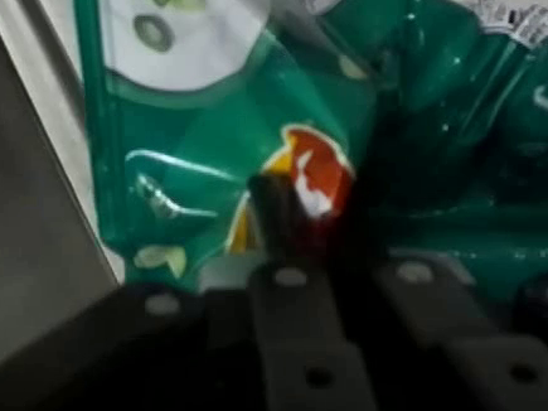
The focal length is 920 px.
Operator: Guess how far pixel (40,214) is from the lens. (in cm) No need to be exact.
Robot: 52
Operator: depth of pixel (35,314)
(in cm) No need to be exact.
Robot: 55
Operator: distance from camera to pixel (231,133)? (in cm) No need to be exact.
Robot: 15
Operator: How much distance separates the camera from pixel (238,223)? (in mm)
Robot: 153
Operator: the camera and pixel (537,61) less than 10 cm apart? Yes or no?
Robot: no
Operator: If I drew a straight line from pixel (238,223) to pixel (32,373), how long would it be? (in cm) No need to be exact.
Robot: 6
